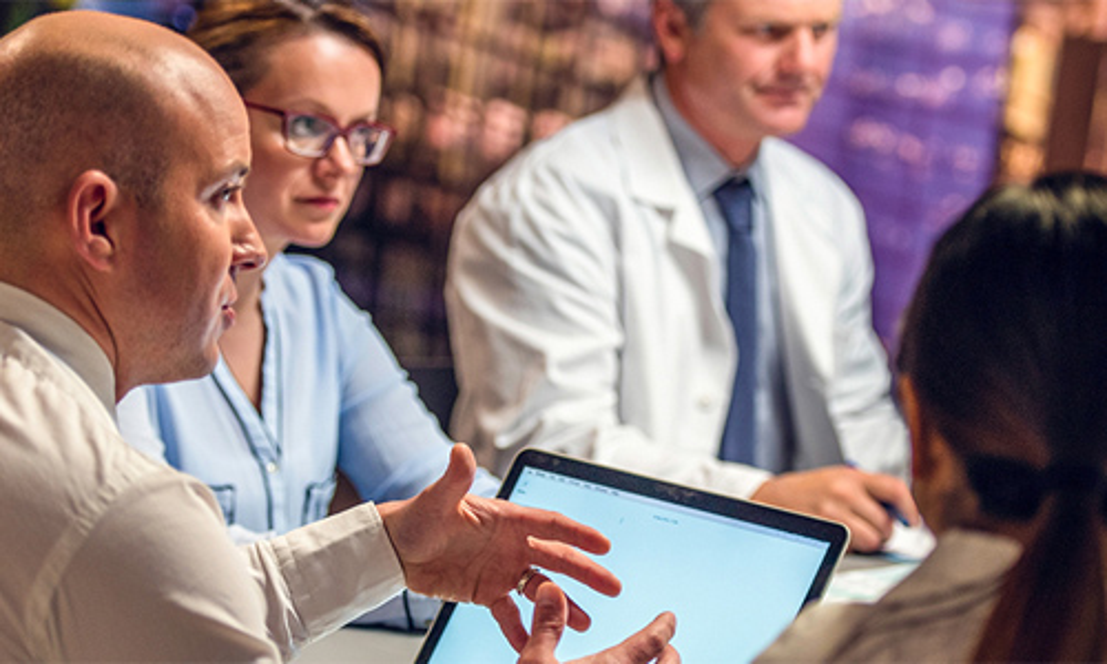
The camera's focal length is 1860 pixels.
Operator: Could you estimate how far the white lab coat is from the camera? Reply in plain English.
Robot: It's 2.18 m away.
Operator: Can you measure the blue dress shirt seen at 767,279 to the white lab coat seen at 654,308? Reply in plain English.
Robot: Roughly 0.19 m.
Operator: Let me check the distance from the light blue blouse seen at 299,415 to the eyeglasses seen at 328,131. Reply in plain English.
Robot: Best guess: 0.27 m.
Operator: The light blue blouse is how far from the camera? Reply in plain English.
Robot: Its depth is about 1.79 m.
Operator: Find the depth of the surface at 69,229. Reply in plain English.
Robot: Close to 1.33 m.
